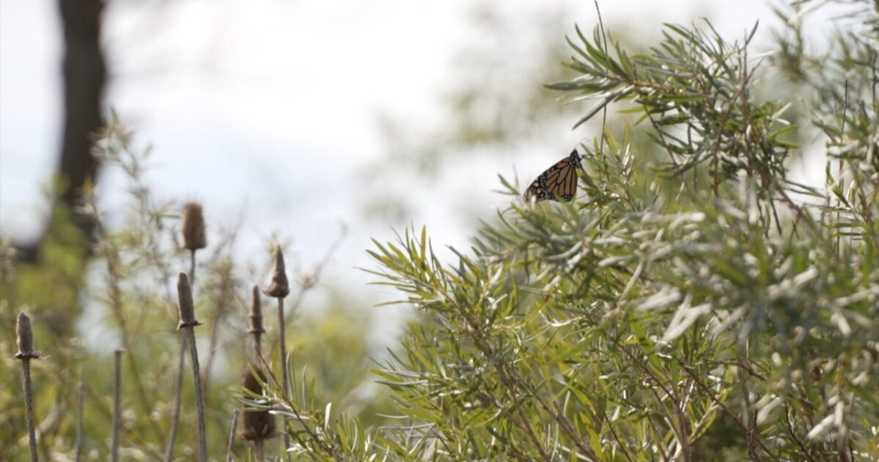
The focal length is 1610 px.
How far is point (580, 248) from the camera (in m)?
0.908
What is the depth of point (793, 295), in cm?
81.9
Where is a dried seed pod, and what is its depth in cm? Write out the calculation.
Location: (254, 417)
Opposite edges: (251, 364), (258, 440)
Size in pixels = √((258 − 251)² + (440 − 364)²) = 76 px
Real size ≈ 5.5 cm
Depth = focal length × real size ÷ size in pixels = 1610 × 5.5 ÷ 76 = 116.5 cm
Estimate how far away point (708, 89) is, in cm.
98.8
